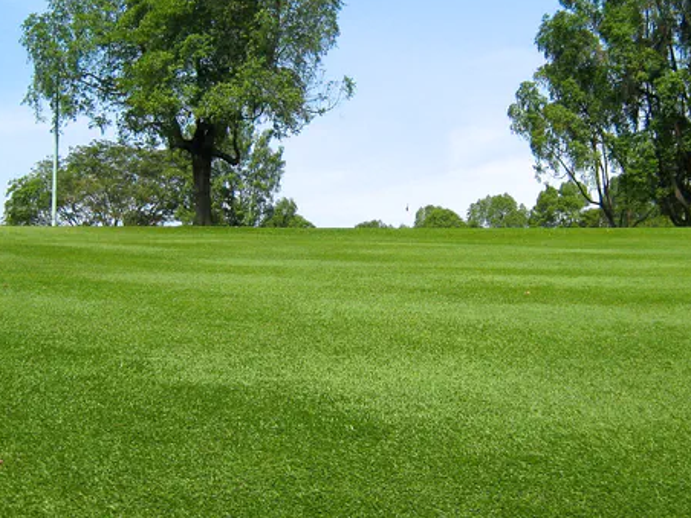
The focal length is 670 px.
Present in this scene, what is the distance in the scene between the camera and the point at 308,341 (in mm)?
3995

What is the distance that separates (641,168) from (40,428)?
35.3m

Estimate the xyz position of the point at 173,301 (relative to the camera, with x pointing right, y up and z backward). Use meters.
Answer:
(-1.30, -0.32, -5.32)

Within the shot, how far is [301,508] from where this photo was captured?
2.01m

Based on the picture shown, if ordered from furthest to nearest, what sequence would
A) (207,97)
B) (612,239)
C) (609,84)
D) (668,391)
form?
1. (609,84)
2. (207,97)
3. (612,239)
4. (668,391)

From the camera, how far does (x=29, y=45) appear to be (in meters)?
24.7

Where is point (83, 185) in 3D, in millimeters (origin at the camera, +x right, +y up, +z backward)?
(-16818, 4806, -45309)

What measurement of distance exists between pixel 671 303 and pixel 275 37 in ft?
68.9

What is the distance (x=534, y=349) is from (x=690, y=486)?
173 centimetres

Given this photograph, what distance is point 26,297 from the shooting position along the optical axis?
216 inches

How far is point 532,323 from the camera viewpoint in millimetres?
4509

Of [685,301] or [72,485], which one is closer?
[72,485]

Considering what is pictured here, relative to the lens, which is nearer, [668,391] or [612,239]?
[668,391]

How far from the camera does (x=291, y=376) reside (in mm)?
3291

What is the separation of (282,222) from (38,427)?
5005cm

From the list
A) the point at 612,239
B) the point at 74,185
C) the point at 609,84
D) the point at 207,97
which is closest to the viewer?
the point at 612,239

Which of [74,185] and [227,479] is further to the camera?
[74,185]

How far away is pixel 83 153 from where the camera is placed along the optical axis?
4644 cm

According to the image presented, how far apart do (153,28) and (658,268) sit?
770 inches

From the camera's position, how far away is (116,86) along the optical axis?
24.6m

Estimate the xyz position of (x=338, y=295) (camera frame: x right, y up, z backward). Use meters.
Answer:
(-0.05, -0.31, -5.74)

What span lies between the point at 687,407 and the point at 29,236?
13237 mm

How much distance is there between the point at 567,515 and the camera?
191 centimetres
